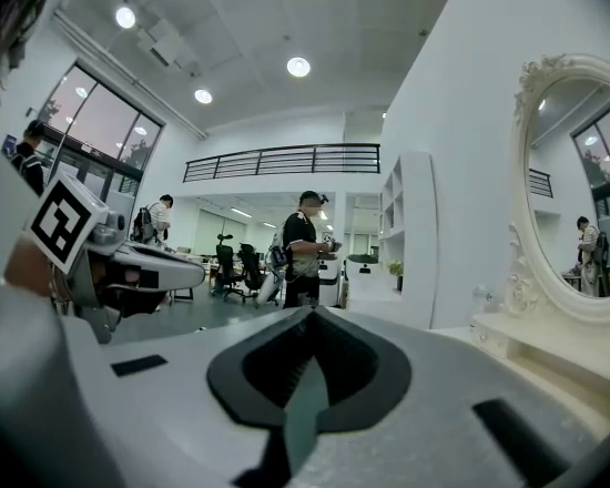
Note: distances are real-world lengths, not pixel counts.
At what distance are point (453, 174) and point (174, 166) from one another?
6858mm

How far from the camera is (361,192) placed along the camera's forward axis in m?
3.31

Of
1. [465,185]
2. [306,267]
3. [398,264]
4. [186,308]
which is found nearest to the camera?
[465,185]

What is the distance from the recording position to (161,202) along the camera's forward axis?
203.8 cm

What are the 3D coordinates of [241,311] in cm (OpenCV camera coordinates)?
(-100.3, 107.2, 250.9)

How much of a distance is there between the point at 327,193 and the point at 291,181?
3.060 feet

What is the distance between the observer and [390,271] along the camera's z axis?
4.364 feet

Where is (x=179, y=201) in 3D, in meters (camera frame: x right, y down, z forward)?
(-4.233, -1.309, 4.729)

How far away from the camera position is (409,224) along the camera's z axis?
1.05 metres

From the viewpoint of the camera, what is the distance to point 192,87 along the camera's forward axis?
3.17 meters

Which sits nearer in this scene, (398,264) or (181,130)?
(398,264)

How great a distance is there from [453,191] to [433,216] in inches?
10.48

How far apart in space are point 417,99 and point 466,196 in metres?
1.23

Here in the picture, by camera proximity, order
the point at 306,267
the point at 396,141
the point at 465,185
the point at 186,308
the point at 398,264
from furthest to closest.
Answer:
the point at 186,308 > the point at 396,141 > the point at 306,267 > the point at 398,264 > the point at 465,185

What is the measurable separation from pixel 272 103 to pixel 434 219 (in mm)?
5294

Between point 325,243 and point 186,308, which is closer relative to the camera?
point 325,243

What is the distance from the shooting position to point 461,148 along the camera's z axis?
24.01 inches

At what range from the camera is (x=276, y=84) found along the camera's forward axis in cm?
335.9

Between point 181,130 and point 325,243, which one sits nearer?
point 325,243

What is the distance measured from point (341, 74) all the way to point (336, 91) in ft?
1.58

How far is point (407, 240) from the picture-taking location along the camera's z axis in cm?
104.8

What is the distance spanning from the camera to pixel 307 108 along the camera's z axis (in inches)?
153.31

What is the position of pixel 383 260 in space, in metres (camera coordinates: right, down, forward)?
(0.889, 0.198, 1.794)
